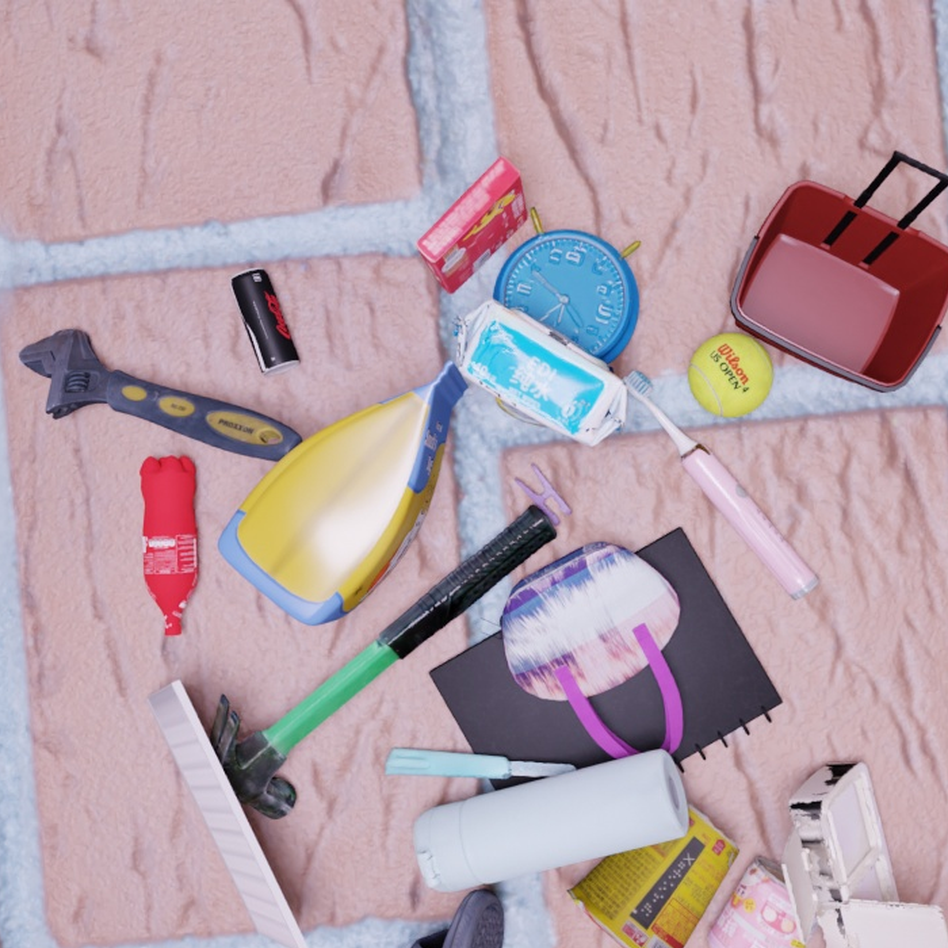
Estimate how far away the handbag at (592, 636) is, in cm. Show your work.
Edges: (610, 542), (612, 758)
Physical size ≈ 16.5 cm
Size in the image = √((612 − 610)² + (758 − 542)²) = 216 px
Focal length ≈ 1240 px
Depth = focal length × physical size / size in the image = 1240 × 16.5 / 216 = 94.7 cm
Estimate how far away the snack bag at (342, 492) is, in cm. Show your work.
Edges: (457, 368), (263, 595)
Physical size ≈ 22.1 cm
Size in the image = √((457 − 263)² + (595 − 368)²) = 299 px
Depth = focal length × physical size / size in the image = 1240 × 22.1 / 299 = 91.7 cm
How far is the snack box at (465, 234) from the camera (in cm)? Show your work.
Edges: (520, 175), (429, 267)
Physical size ≈ 9.7 cm
Size in the image = √((520 − 429)² + (267 − 175)²) = 129 px
Depth = focal length × physical size / size in the image = 1240 × 9.7 / 129 = 93.2 cm
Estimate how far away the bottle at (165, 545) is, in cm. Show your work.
Edges: (167, 455), (172, 636)
Physical size ≈ 14.2 cm
Size in the image = √((172 − 167)² + (636 − 455)²) = 181 px
Depth = focal length × physical size / size in the image = 1240 × 14.2 / 181 = 97.3 cm
